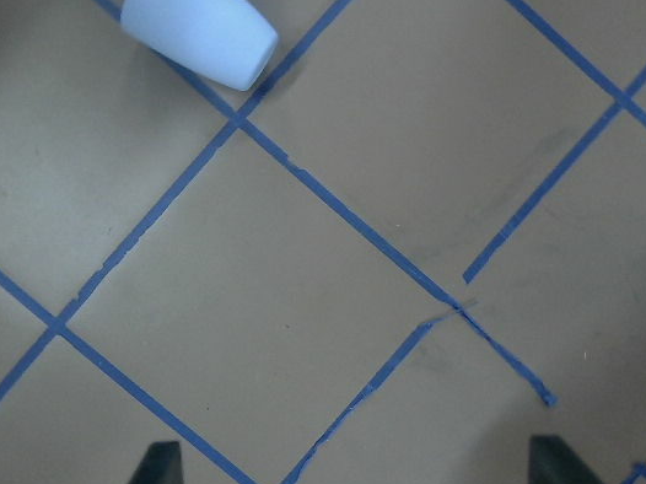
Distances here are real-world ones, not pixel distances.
d(the spot at [198, 458], the spot at [175, 390]): 65 millimetres.
range the spot at [483, 70] to the spot at [398, 148]: 100 millimetres.
distance from camera to the spot at [301, 311]: 500 millimetres.
depth to the spot at [376, 340]: 505 millimetres.
